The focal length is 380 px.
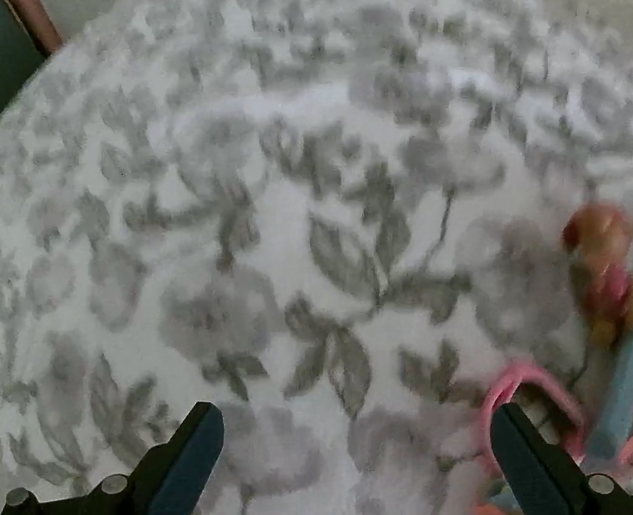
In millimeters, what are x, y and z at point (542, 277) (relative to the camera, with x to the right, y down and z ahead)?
(117, 7, 171)

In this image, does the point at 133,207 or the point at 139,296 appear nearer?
the point at 139,296

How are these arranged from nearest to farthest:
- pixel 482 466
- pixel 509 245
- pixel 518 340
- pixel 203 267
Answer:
pixel 482 466 < pixel 518 340 < pixel 509 245 < pixel 203 267

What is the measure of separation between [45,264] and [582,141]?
40.0 centimetres

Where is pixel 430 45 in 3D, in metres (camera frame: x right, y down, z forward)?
(0.085, -0.174, 0.260)

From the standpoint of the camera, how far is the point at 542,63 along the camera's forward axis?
9.37 inches

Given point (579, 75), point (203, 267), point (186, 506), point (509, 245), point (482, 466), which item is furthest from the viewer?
point (579, 75)

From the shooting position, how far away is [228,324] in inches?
7.50

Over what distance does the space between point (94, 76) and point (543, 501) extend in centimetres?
50.1

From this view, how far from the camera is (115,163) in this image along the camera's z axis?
263mm

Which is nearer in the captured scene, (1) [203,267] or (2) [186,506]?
(2) [186,506]

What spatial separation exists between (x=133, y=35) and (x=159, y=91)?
0.178 m

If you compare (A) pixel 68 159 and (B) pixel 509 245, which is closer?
(B) pixel 509 245

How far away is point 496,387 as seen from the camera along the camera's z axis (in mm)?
144

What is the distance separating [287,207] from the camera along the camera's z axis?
0.699ft

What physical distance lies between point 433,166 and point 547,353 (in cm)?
12.2

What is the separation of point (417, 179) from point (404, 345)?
3.74 inches

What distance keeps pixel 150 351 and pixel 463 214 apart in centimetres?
18.9

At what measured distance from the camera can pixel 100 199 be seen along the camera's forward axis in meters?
0.250

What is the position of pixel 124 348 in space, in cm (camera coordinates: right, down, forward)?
(-11.4, 4.9, 19.6)

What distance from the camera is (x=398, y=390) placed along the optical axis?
0.533ft

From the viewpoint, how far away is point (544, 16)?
270 millimetres

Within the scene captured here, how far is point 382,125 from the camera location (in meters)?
0.228
